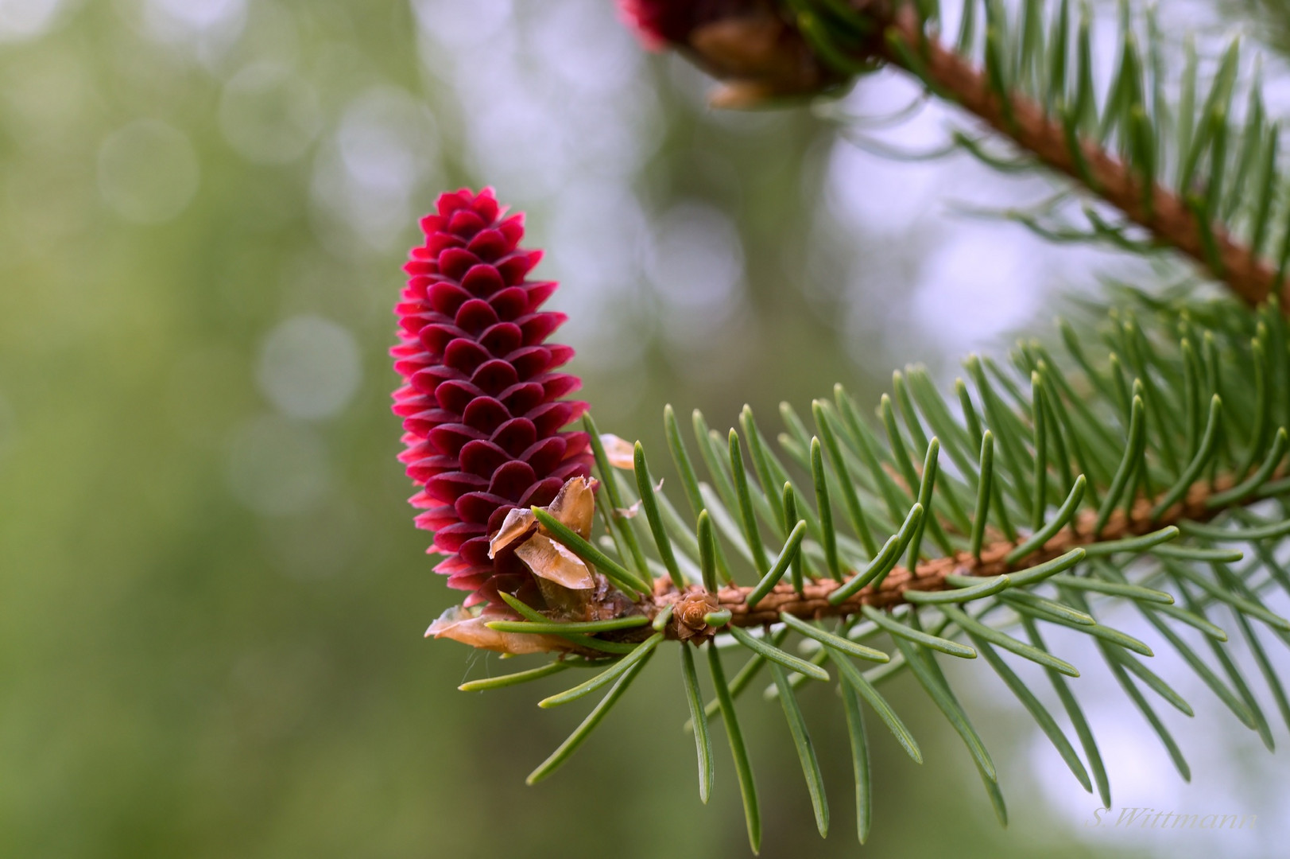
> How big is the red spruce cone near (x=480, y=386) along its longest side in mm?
It's about 37 mm long.
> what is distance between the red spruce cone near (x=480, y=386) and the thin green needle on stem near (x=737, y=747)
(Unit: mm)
40 mm
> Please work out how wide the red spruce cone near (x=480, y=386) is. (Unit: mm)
It's about 17 mm across.
